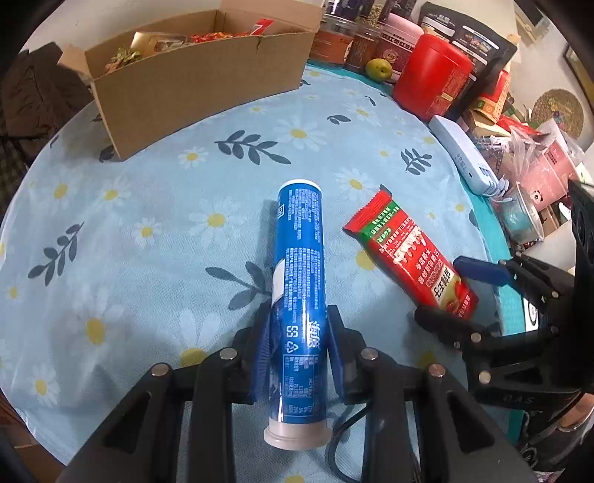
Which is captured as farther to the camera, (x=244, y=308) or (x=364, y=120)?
(x=364, y=120)

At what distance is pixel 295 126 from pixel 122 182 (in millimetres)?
167

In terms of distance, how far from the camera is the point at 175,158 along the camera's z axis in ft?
0.519

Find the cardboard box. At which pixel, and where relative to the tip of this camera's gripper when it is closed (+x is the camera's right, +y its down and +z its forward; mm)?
(200, 74), offset (-79, -182, 4)

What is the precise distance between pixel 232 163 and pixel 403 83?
326 millimetres

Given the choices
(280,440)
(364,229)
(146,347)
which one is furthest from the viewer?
(364,229)

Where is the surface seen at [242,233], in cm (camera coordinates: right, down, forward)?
(-3.4, -1.1, 14.3)

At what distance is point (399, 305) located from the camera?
0.471 ft

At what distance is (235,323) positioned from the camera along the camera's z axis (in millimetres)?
118

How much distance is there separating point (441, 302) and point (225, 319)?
0.491 ft

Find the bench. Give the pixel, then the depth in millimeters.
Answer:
(148, 207), 135 millimeters

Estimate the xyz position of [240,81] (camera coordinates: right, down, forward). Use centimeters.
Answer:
(-5.5, -16.6, 17.3)

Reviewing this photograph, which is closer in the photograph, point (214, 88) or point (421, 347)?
point (421, 347)

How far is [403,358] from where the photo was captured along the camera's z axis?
127mm

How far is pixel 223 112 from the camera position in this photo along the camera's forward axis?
19.3cm

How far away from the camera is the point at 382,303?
142 mm

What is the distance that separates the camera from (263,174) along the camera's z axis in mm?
168

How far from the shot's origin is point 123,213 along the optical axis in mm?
128

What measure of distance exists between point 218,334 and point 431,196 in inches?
8.99
